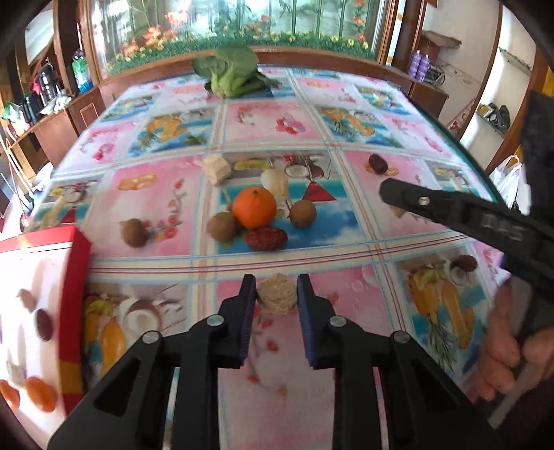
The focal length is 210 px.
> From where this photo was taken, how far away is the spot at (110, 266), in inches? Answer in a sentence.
Along the camera's viewing axis, the spot at (110, 266) is 6 in out.
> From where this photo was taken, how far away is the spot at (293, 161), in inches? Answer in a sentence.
Along the camera's viewing axis, the spot at (293, 161) is 9 in out.
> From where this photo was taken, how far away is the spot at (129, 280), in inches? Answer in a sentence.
Along the camera's viewing axis, the spot at (129, 280) is 5 in out.
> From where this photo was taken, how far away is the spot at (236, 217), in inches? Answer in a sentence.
Along the camera's viewing axis, the spot at (236, 217) is 6 in out.
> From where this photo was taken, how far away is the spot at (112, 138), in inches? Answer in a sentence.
Along the camera's viewing axis, the spot at (112, 138) is 10 in out.
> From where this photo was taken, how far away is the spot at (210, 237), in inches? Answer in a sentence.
Along the camera's viewing axis, the spot at (210, 237) is 6 in out.
